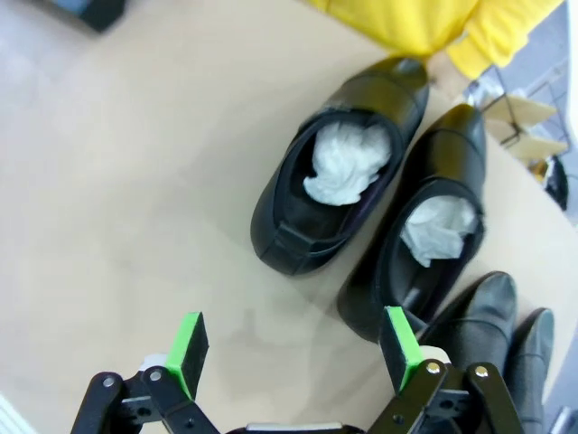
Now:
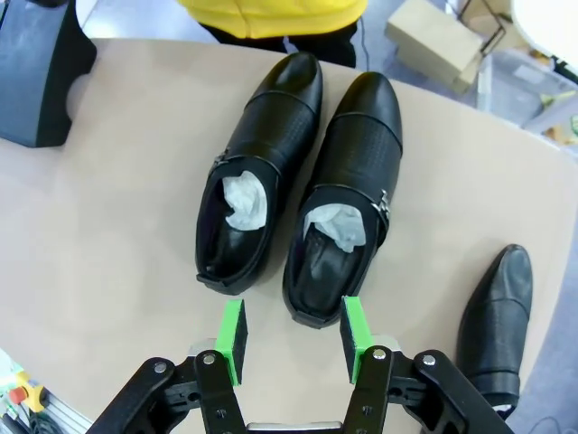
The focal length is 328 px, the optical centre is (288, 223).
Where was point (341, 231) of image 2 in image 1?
[427, 239]
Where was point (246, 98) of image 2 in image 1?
[338, 78]
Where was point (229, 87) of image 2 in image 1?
[327, 59]
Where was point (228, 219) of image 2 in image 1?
[306, 181]
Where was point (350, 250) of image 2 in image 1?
[427, 265]
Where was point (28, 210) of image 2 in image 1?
[23, 92]
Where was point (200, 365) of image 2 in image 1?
on the gripper
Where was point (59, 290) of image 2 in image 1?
[16, 200]
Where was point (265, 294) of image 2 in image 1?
[303, 291]
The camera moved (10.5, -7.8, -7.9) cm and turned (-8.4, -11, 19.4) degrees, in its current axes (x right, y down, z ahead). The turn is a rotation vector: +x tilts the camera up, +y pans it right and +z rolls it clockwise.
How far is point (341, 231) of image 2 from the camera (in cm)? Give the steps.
In image 1: (427, 239)
Lens distortion: too large to triangulate
Depth by eye ≈ 30.9 cm
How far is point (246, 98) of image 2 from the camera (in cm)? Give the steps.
In image 1: (338, 78)
Lens distortion: too large to triangulate
Depth by eye ≈ 37.6 cm
